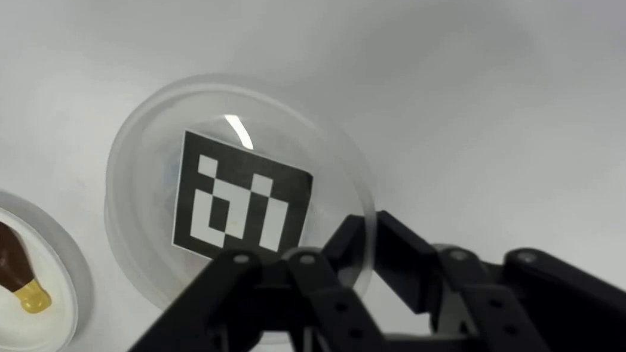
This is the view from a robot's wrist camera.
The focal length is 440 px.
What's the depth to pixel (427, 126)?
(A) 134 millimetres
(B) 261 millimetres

(B)

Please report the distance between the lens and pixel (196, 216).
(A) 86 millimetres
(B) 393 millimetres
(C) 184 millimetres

(C)

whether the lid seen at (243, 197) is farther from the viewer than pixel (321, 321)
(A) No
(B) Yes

(B)

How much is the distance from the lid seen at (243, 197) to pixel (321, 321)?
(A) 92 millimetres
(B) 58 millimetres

(A)

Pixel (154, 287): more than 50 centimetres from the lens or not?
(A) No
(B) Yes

(A)

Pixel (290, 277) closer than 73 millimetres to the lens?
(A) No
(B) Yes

(A)

